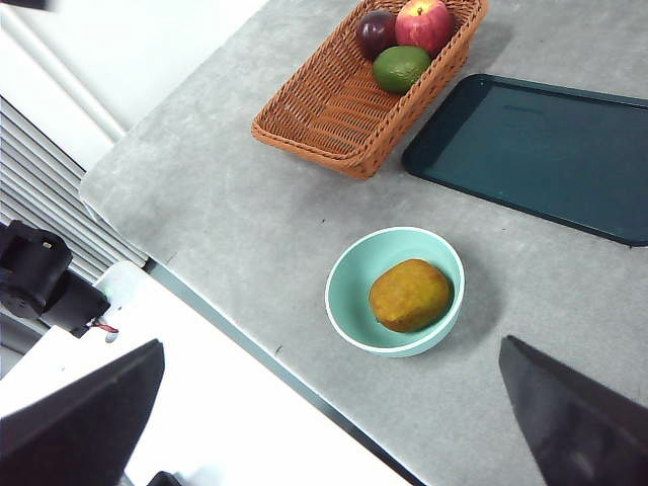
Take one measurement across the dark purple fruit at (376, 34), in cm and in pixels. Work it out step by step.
Real span ≈ 5.1 cm
Endpoints: (356, 34), (394, 34)
Span in the image = 394 - 356 = 38 px
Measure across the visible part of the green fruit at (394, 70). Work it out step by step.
Real span ≈ 6.3 cm
Endpoints: (380, 88), (415, 47)
Span in the image = √((415 - 380)² + (88 - 47)²) = 54 px
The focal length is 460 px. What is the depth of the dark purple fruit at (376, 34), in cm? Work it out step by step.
Distance from the camera = focal length × real span / span in the image = 460 × 5.1 / 38 = 61.7 cm
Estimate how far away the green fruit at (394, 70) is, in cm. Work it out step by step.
Distance from the camera = focal length × real span / span in the image = 460 × 6.3 / 54 = 53.7 cm
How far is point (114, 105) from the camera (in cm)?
142.5
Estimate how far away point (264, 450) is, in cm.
40.8
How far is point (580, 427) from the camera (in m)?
0.09
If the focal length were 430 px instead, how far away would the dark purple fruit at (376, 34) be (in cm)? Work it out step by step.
Distance from the camera = focal length × real span / span in the image = 430 × 5.1 / 38 = 57.7 cm
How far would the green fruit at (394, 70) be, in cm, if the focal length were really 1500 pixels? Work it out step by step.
Distance from the camera = focal length × real span / span in the image = 1500 × 6.3 / 54 = 175.0 cm
